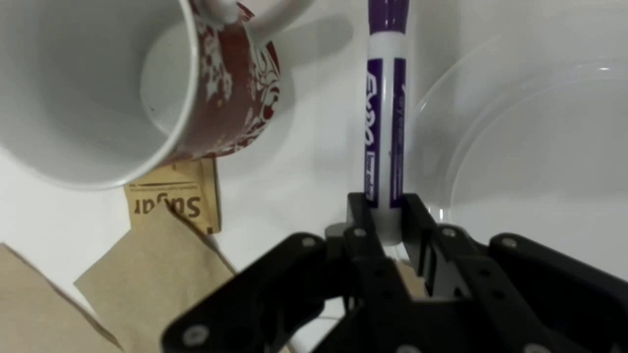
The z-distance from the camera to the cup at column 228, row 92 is 5.2 in.
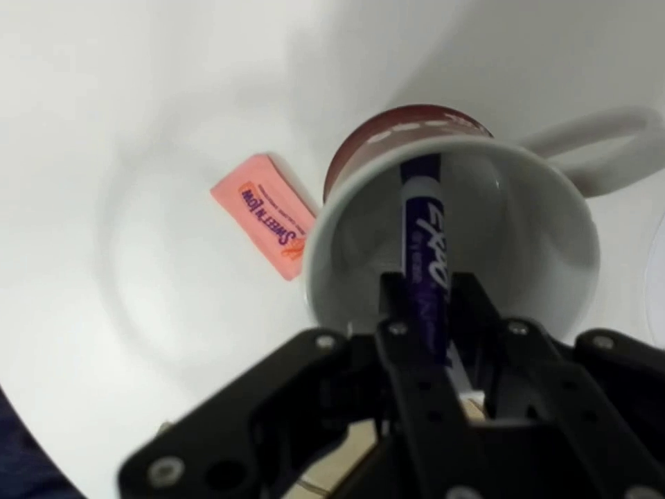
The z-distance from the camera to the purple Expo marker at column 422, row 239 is 7.0 in.
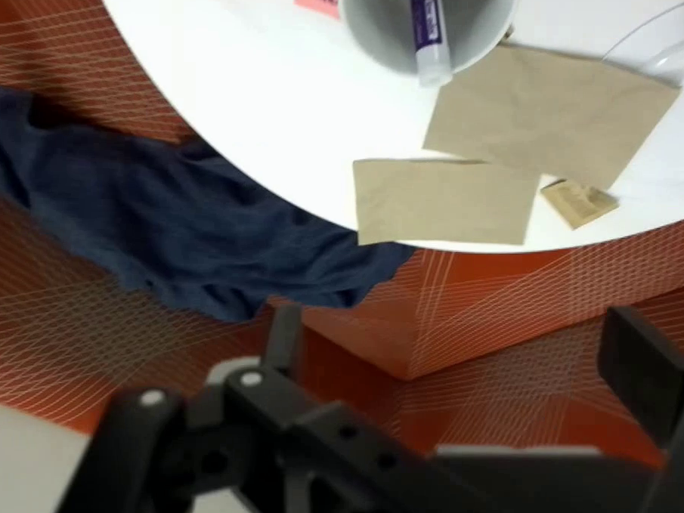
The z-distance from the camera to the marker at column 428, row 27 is 12.4 in.
